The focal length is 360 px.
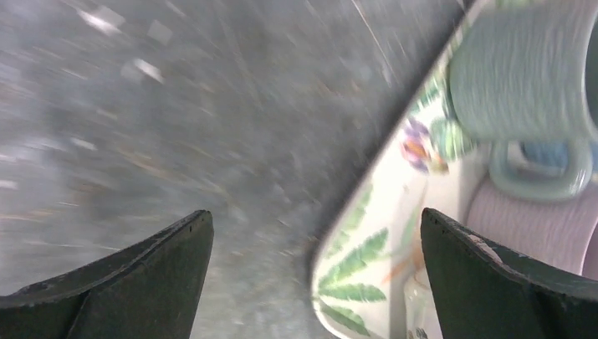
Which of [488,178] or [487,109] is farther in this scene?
[488,178]

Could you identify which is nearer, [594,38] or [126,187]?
[126,187]

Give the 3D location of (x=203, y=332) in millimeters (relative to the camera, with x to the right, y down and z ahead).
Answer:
(-52, 89, 198)

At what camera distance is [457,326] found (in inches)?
4.18

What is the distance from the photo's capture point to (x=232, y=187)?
19.4 centimetres

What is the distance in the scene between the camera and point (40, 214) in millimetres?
154

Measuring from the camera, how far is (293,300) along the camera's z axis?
22.5 cm

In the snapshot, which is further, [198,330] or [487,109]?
[487,109]

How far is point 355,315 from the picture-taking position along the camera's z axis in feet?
0.814

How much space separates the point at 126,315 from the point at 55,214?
0.316 feet

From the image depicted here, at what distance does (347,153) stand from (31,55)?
16.2cm

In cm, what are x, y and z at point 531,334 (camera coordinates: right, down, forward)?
(4.6, 3.3, 6.9)

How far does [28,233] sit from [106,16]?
9.5cm

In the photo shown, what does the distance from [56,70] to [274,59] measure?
98 millimetres

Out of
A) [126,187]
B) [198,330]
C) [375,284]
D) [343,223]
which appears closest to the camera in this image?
[126,187]

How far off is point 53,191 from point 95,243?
2.9 cm

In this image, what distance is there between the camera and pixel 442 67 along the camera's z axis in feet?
0.808

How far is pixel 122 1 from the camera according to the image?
157mm

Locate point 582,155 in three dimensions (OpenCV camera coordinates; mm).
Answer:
(179, -9, 216)

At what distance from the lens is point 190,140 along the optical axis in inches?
7.08

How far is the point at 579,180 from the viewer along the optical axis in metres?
0.222

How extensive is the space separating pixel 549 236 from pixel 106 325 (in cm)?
26.5

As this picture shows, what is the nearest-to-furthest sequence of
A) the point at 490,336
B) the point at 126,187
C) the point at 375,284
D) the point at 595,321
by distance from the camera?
the point at 595,321, the point at 490,336, the point at 126,187, the point at 375,284
